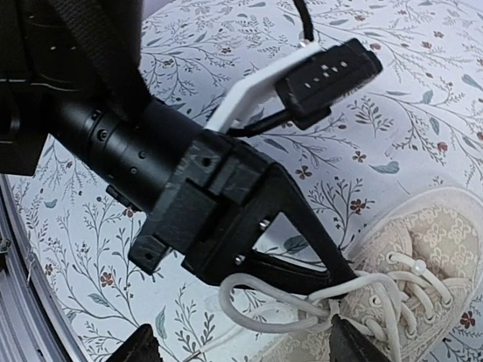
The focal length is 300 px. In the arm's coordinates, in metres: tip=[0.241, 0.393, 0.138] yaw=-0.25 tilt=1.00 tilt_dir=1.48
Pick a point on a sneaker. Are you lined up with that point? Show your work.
Sneaker: at (420, 261)
Where the gripper would land if lowered straight down: (275, 340)
Error right in the picture ≈ 0.091 m
Error up in the picture ≈ 0.035 m
Picture right, in the arm's axes = (cos(yaw), sin(yaw)) = (cos(-0.25), sin(-0.25)) = (0.969, -0.247)
Picture up, in the arm's axes = (-sin(yaw), cos(yaw)) = (0.247, 0.969)
Move = error right × picture right + error up × picture up = 0.091 × (0.969, -0.247) + 0.035 × (0.247, 0.969) = (0.097, 0.011) m
Goal = tip + move = (0.241, 0.393) + (0.097, 0.011) = (0.338, 0.404) m
Length of the move = √(0.097² + 0.011²) = 0.098 m
Lined up (within 0.02 m)? 0.098 ≥ 0.02, so no
